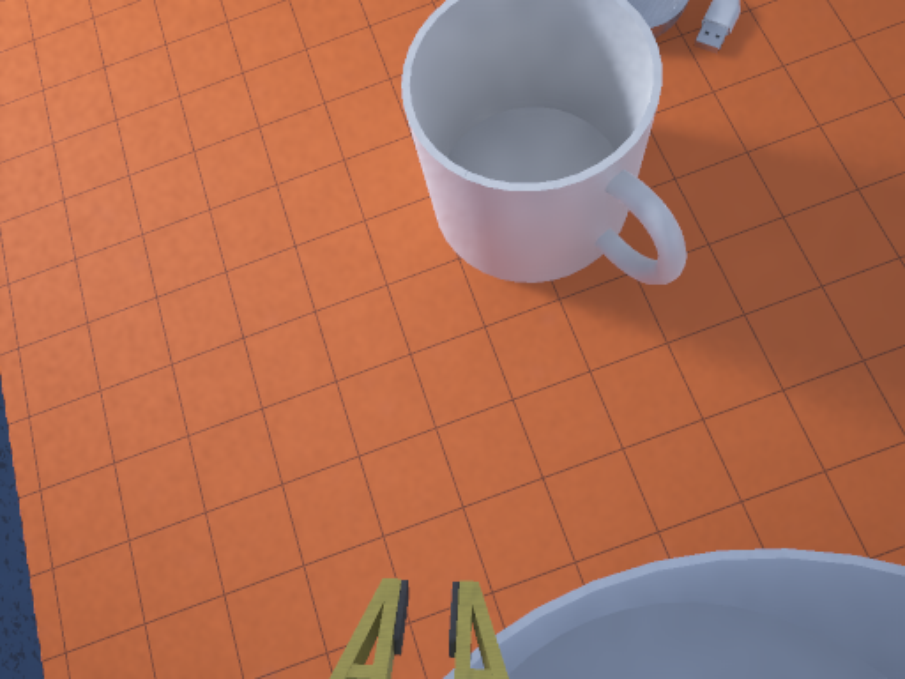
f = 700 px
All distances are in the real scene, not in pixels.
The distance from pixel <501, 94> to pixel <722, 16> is 11.5 centimetres.
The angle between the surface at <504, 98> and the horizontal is 90°.
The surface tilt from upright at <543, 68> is 0°.
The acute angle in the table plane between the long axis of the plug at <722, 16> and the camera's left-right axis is 63°.
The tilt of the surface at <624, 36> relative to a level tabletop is 90°.
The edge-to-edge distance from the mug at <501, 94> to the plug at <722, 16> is 6.3 centimetres.
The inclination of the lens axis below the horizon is 72°.
